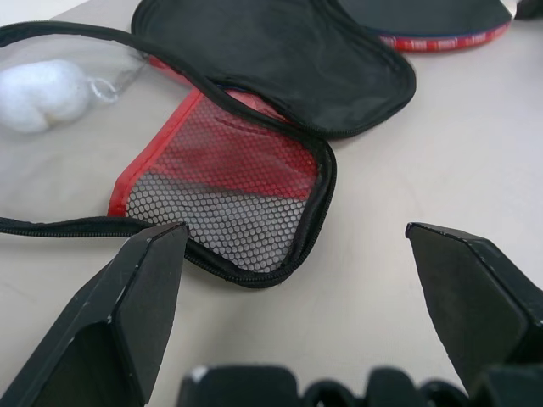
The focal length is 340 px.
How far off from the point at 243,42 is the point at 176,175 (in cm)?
15.1

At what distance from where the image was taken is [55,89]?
0.203m

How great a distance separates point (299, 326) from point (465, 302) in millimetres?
77

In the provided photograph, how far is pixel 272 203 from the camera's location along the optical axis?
179 millimetres

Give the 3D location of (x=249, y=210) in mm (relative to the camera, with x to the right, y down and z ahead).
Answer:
(-12, 3, 175)

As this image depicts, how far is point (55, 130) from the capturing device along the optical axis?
0.702 ft

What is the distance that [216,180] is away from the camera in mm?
184

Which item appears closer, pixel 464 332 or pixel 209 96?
pixel 464 332

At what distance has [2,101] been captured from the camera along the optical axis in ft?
0.631

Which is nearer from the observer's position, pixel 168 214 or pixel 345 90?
pixel 168 214

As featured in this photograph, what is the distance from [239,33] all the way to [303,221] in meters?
0.194

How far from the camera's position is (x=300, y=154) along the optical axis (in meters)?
0.200

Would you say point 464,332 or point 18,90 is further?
point 18,90

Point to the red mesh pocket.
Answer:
[229, 192]

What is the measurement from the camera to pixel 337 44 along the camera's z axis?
0.887 feet

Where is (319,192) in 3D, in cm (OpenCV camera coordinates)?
(2.6, -0.7, 18.3)

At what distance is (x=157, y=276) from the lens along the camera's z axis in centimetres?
7.6

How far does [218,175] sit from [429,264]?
0.124 meters
